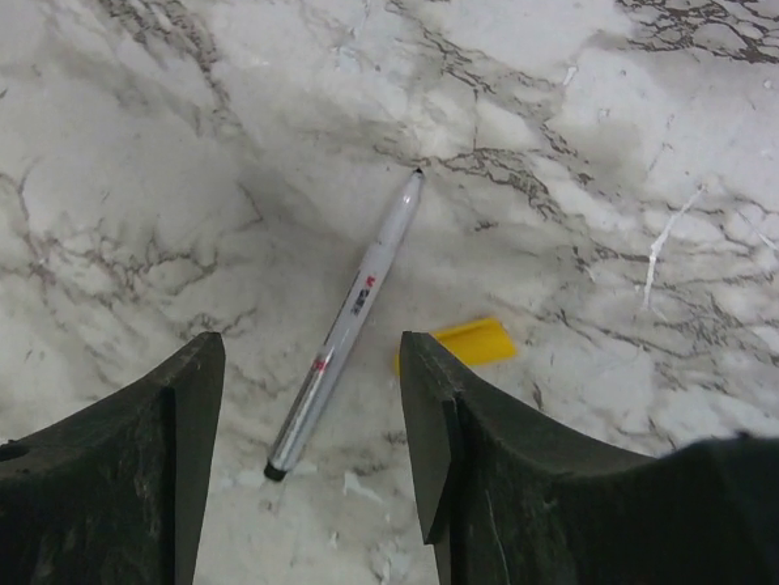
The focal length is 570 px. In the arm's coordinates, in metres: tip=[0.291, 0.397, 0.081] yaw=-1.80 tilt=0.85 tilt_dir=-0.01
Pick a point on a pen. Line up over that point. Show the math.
Pen: pixel (328, 363)
Spot straight below the gripper: (359, 314)
Offset right in the picture ≈ -0.013 m
Offset up in the picture ≈ -0.018 m
Picture right, in the arm's axes = (cos(yaw), sin(yaw)) = (cos(-1.80), sin(-1.80)) = (-0.227, -0.974)
Picture up, in the arm's axes = (-sin(yaw), cos(yaw)) = (0.974, -0.227)
Move = offset right · picture right + offset up · picture up = -0.013 · (-0.227, -0.974) + (-0.018) · (0.974, -0.227) = (-0.015, 0.017) m
Target = tip + move = (0.291, 0.397) + (-0.015, 0.017) = (0.276, 0.414) m
Distance to move = √((-0.015)² + 0.017²) = 0.023 m
Lined up already (within 0.02 m)? 0.023 ≥ 0.02, so no
